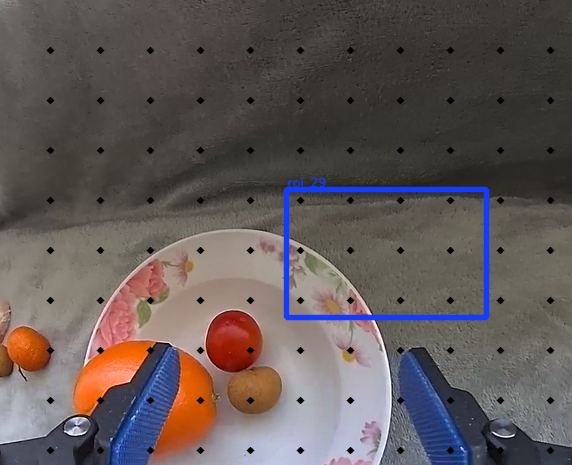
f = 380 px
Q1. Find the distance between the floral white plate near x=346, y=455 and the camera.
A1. 0.151 metres

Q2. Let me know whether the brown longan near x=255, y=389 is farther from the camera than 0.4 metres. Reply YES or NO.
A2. NO

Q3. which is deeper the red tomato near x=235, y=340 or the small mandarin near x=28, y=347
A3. the small mandarin

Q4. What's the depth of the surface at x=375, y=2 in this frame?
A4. 0.129 metres

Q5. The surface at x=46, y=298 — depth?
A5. 0.269 metres

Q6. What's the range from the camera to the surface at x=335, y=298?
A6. 0.181 metres

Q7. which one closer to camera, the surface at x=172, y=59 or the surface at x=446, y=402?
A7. the surface at x=446, y=402

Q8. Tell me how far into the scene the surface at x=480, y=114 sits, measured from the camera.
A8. 0.170 metres

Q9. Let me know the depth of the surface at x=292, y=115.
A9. 0.197 metres

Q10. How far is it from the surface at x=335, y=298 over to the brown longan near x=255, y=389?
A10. 0.061 metres

